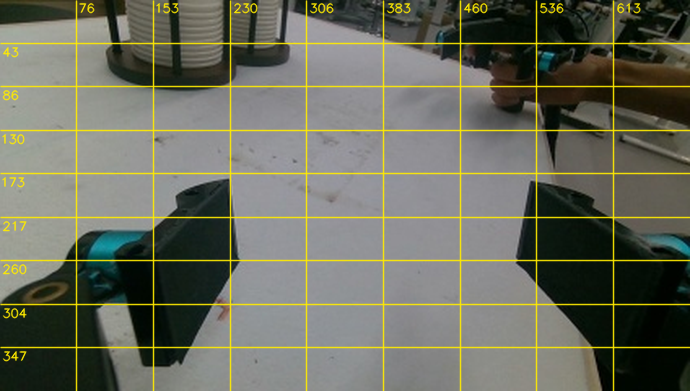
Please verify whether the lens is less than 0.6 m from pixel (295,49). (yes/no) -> Yes
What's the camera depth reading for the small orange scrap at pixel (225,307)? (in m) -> 0.141 m
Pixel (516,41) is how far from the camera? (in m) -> 0.364 m
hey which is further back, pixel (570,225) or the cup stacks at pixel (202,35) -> The cup stacks at pixel (202,35)
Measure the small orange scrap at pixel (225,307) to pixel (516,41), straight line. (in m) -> 0.378 m
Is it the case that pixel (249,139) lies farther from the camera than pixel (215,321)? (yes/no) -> Yes
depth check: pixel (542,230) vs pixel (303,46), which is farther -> Pixel (303,46)
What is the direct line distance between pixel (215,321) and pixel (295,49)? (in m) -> 0.404 m
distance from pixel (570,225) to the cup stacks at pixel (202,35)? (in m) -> 0.312 m
